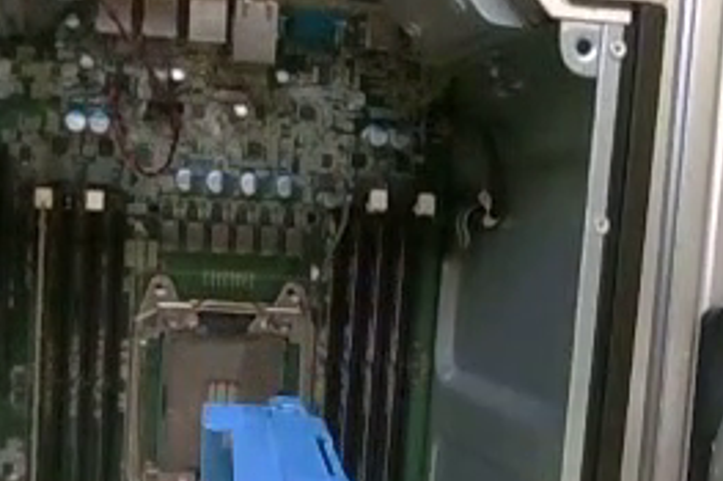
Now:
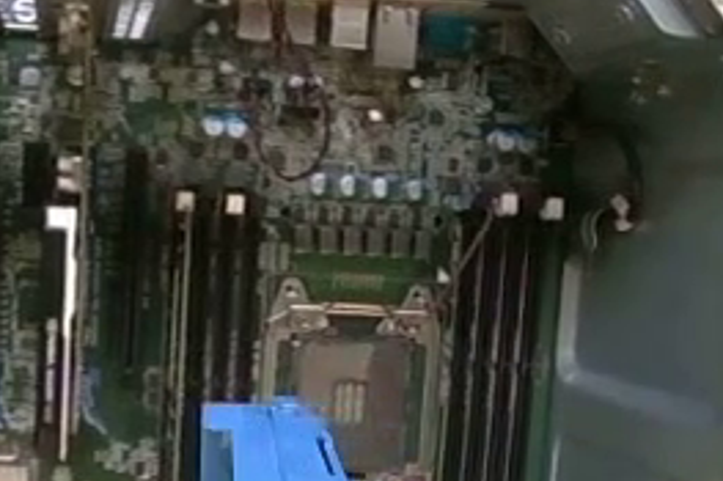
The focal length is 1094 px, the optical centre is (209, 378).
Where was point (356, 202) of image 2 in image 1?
[225, 198]
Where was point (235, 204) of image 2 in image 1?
[94, 200]
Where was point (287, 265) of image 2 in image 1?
[156, 262]
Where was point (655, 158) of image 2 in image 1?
[513, 152]
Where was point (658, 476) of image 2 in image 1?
[515, 478]
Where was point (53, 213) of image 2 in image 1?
out of view
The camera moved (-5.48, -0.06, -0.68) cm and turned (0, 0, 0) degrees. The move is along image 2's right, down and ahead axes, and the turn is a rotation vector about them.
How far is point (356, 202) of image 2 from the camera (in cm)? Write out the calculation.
Same point in image 1: (225, 198)
Lens distortion: small
Corrected for the turn = (225, 198) rotated by (0, 0, 0) degrees = (225, 198)
Parallax in x = 225 - 356 = -131 px
Pixels from centre = 225 - 209 = 16 px
Depth = (focal length × move right - pixels from centre × move ahead) / parallax = (1094 × (-5.48) - 16 × (-0.68)) / (-131) = (-5995.12 - (-10.88)) / (-131) = -5984.24 / (-131) = 45.7 cm
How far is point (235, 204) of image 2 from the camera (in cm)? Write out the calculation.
Same point in image 1: (94, 200)
Lens distortion: small
Corrected for the turn = (94, 200) rotated by (0, 0, 0) degrees = (94, 200)
Parallax in x = 94 - 235 = -141 px
Pixels from centre = 94 - 209 = -115 px
Depth = (focal length × move right - pixels from centre × move ahead) / parallax = (1094 × (-5.48) - (-115) × (-0.68)) / (-141) = (-5995.12 - 78.2) / (-141) = -6073.32 / (-141) = 43.1 cm
